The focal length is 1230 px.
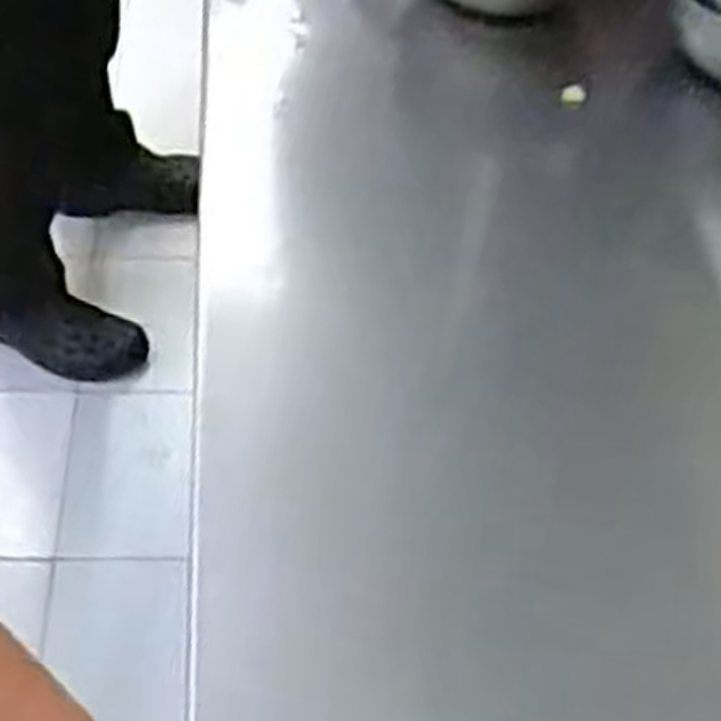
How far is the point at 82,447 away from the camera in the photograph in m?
1.78

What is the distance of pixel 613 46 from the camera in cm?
89.2

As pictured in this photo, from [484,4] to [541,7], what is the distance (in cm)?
4.0

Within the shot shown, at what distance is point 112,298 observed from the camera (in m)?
1.93

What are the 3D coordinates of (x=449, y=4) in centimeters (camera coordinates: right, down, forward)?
(6.1, -24.9, 90.4)

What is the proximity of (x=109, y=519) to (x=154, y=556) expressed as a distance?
109mm

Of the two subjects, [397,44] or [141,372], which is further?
[141,372]

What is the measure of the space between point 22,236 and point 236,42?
106.9cm

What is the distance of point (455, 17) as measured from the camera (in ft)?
2.98

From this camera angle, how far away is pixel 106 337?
6.073ft

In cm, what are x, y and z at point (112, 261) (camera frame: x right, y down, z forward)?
(-39.8, -15.6, 199.0)

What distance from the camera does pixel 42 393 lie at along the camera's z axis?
5.981 ft

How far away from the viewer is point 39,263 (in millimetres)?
1894

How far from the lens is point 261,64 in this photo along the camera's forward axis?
3.069ft

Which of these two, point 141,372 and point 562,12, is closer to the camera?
point 562,12

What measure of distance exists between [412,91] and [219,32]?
0.482ft

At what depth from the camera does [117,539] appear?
5.514 ft

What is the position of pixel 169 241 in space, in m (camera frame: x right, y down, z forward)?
(-0.319, -0.195, 2.074)

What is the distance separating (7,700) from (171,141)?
1920 millimetres

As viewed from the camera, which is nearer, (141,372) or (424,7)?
(424,7)

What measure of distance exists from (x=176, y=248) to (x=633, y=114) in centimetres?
126.4
